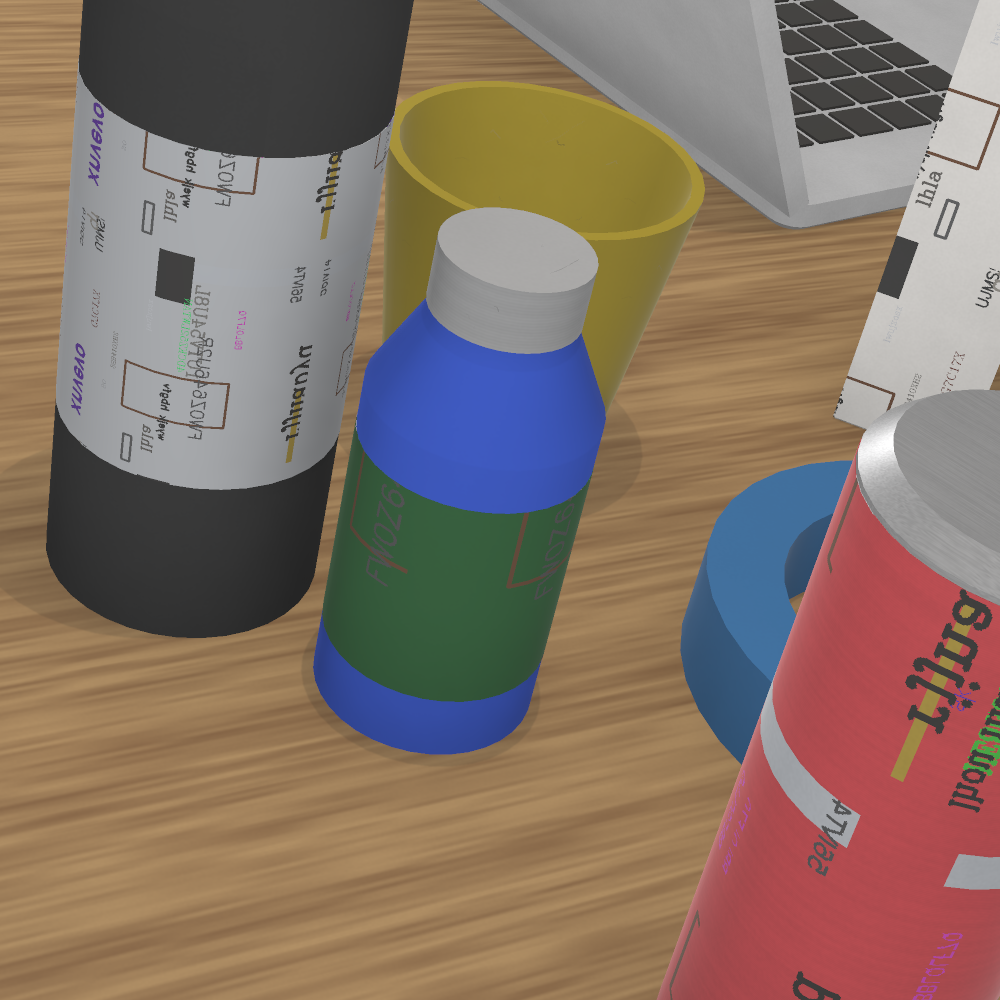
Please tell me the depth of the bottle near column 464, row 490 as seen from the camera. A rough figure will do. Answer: ~14 in.
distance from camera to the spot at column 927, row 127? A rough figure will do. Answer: ~27 in.
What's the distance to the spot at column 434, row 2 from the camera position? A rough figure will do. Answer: ~28 in.
